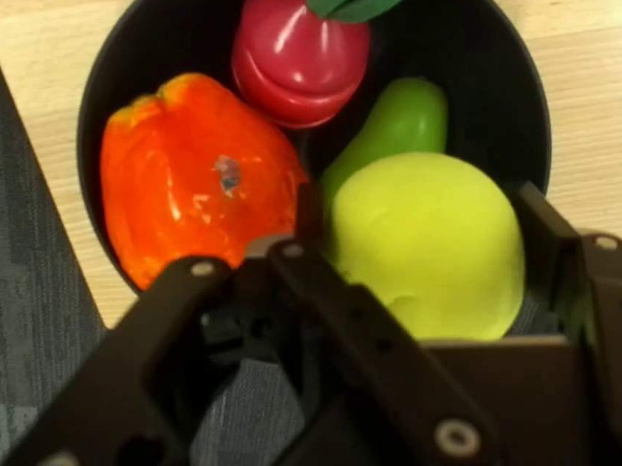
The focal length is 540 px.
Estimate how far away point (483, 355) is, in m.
0.091
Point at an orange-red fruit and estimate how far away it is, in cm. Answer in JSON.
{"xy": [194, 178], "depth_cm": 17.7}
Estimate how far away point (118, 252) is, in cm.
19.2
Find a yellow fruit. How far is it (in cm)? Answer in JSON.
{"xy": [427, 252], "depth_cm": 13.6}
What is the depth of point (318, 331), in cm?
9.3
